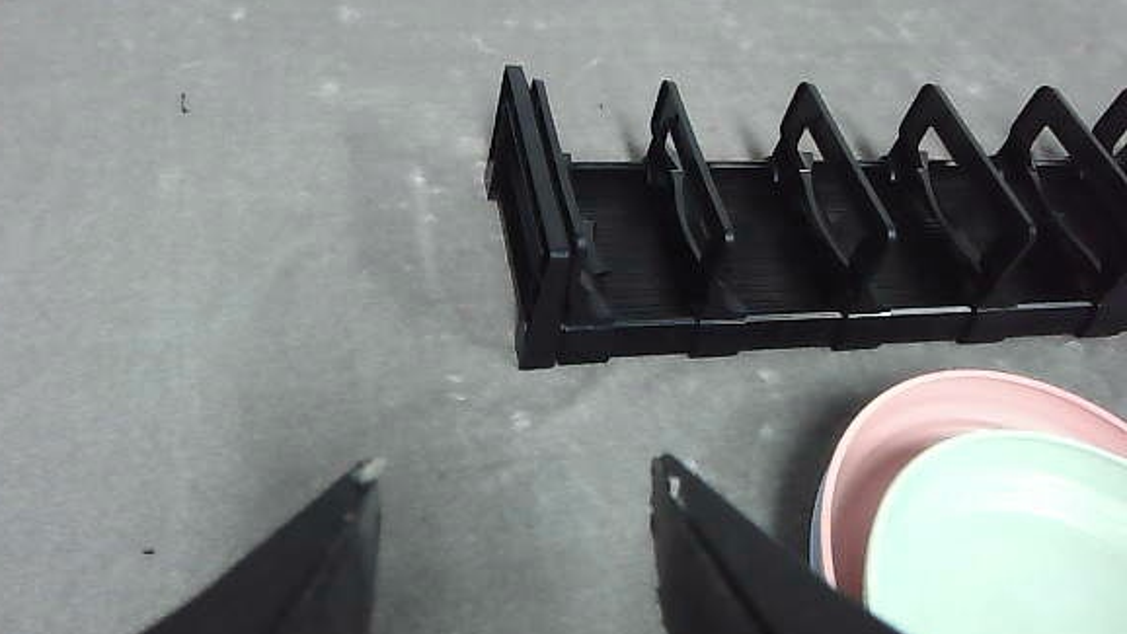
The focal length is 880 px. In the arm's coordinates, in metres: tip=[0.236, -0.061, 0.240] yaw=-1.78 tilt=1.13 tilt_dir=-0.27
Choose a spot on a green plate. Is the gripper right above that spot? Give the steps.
Green plate: at (1010, 568)
Going straight down, the gripper lands: below the image
Offset right in the image: about 0.233 m
Offset up in the image: about 0.106 m
Image right, in the arm's axes = (cos(yaw), sin(yaw)) = (cos(-1.78), sin(-1.78)) = (-0.208, -0.978)
Image up, in the arm's axes = (-sin(yaw), cos(yaw)) = (0.978, -0.208)
Move = offset right * image right + offset up * image up = 0.233 * (-0.208, -0.978) + 0.106 * (0.978, -0.208) = (0.055, -0.250) m
Target = tip + move = (0.236, -0.061) + (0.055, -0.250) = (0.291, -0.311) m
Length of the move = sqrt(0.055^2 + (-0.250)^2) = 0.256 m
Lined up (within 0.02 m)? 0.256 >= 0.02, so no
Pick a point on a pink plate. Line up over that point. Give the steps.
Pink plate: at (913, 420)
Going straight down, the gripper lands: below the image
Offset right in the image: about 0.198 m
Offset up in the image: about 0.161 m
Image right, in the arm's axes = (cos(yaw), sin(yaw)) = (cos(-1.78), sin(-1.78)) = (-0.208, -0.978)
Image up, in the arm's axes = (-sin(yaw), cos(yaw)) = (0.978, -0.208)
Move = offset right * image right + offset up * image up = 0.198 * (-0.208, -0.978) + 0.161 * (0.978, -0.208) = (0.116, -0.227) m
Target = tip + move = (0.236, -0.061) + (0.116, -0.227) = (0.352, -0.288) m
Length of the move = sqrt(0.116^2 + (-0.227)^2) = 0.255 m
Lined up before the move (within 0.02 m)? 0.255 >= 0.02, so no
